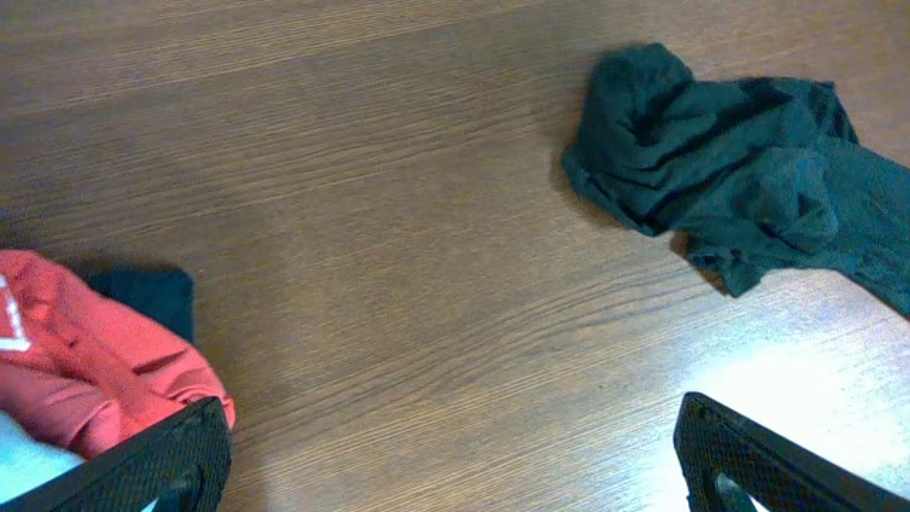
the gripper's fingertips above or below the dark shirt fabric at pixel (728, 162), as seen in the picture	Below.
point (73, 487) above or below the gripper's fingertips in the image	Below.
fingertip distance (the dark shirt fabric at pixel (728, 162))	13.6 inches.
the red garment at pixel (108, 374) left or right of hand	Left.
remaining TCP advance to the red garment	4.8 inches.
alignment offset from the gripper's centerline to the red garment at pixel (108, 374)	Left: 7.4 inches, down: 3.7 inches.
